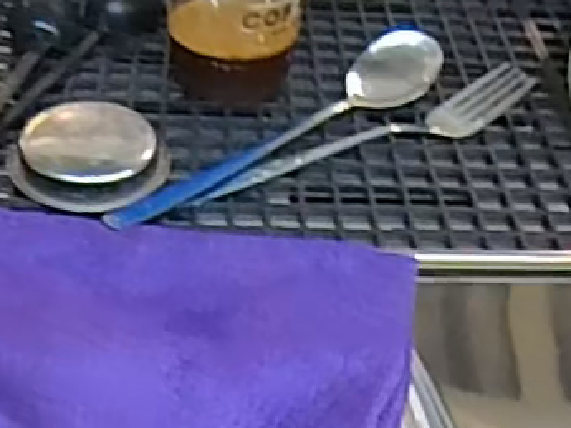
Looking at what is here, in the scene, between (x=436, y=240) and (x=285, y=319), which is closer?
(x=285, y=319)

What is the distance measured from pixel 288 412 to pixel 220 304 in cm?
5.2

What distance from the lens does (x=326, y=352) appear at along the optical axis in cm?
34.6

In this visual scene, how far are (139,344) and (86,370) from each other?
0.022 metres

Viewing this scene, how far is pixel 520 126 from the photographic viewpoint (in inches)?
19.34

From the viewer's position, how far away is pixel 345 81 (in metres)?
0.501

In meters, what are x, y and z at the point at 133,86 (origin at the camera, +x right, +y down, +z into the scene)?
(-0.075, -0.062, 0.489)

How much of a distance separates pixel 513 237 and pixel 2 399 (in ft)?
0.720

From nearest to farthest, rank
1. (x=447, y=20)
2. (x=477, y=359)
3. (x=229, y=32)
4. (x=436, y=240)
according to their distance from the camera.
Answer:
(x=436, y=240) → (x=229, y=32) → (x=447, y=20) → (x=477, y=359)

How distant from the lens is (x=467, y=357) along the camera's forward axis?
0.869m

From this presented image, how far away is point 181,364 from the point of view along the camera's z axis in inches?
13.43

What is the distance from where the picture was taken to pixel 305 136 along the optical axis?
46.3cm

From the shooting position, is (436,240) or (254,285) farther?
(436,240)

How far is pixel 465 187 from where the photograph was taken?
1.470 ft

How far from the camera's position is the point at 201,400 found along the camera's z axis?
0.334 metres

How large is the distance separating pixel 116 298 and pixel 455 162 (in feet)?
0.593

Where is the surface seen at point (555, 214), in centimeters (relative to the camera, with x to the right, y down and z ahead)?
(11.8, 0.0, 43.8)

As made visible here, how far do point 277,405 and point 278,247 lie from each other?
0.075 meters

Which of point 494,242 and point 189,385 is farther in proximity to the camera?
point 494,242

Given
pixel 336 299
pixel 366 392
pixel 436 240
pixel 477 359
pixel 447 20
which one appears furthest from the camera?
pixel 477 359

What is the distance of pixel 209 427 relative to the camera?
1.081 feet

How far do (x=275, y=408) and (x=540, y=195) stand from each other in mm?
179

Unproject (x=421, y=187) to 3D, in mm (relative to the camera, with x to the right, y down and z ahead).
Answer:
(60, -12, 445)
